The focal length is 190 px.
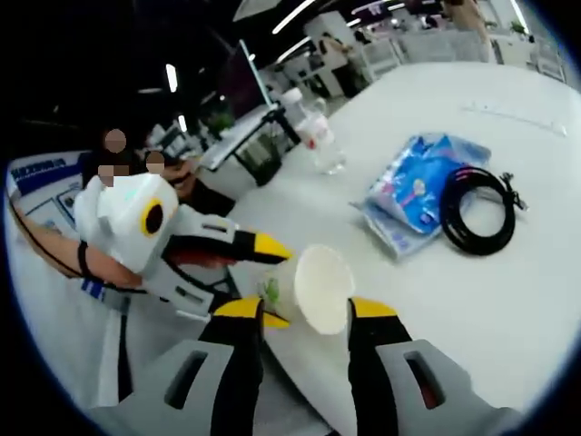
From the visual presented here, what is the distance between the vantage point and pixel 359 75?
2.669m

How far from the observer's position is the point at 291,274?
13.0cm

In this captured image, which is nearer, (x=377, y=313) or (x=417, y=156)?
(x=377, y=313)

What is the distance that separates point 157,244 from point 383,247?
0.228 metres

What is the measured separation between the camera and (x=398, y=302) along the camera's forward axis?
156mm

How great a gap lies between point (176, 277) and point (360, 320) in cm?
14.0

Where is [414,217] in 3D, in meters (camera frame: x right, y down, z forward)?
(0.127, 0.004, 0.185)

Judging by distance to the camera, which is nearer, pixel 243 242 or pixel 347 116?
pixel 243 242

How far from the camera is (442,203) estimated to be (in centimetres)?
17.1

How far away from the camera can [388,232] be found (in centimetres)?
19.6

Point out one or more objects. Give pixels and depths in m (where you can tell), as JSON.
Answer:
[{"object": "blue plastic packet", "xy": [422, 186], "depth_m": 0.191}, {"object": "coiled black cable", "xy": [477, 210]}, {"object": "clear plastic bottle", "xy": [313, 133]}]

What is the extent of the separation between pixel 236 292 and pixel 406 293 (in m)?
0.268

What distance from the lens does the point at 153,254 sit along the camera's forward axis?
0.385ft

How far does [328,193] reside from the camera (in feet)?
1.101

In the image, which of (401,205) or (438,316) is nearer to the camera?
(438,316)

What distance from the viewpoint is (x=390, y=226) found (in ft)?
0.661

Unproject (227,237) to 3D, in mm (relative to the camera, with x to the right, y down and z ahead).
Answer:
(-66, 22, 168)

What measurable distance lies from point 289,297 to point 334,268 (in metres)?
0.041
